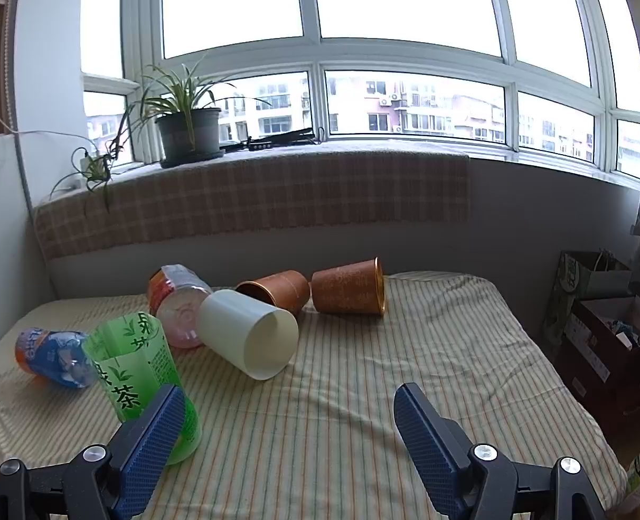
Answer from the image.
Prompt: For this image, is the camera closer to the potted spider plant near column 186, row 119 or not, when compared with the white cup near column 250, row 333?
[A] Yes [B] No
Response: [B]

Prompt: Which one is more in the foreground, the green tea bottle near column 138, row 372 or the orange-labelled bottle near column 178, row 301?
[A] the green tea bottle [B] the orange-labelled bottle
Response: [A]

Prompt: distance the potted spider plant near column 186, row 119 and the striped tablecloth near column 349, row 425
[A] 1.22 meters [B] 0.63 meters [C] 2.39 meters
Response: [B]

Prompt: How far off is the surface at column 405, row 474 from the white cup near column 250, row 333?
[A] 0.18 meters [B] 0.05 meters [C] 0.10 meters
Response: [A]

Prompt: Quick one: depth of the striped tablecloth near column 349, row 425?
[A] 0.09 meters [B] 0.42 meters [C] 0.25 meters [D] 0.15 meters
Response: [C]

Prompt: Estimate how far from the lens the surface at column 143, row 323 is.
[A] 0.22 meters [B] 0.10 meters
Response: [A]

